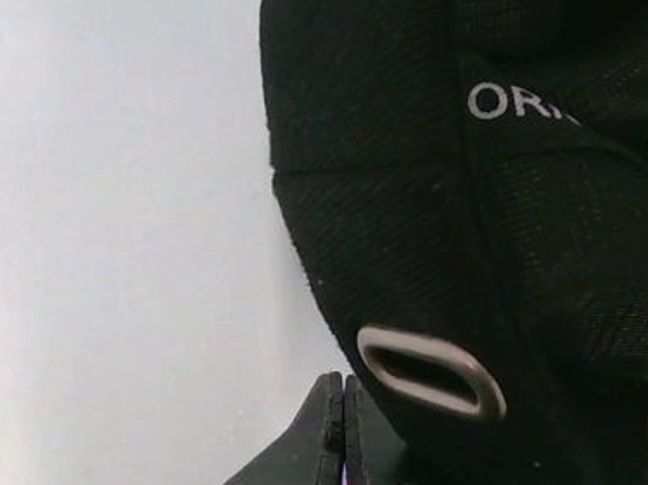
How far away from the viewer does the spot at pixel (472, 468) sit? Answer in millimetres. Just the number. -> 98
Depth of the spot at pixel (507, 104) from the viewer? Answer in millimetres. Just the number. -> 107
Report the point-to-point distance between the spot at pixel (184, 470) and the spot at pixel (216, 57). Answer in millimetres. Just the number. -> 128
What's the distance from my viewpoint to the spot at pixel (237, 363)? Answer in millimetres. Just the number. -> 211
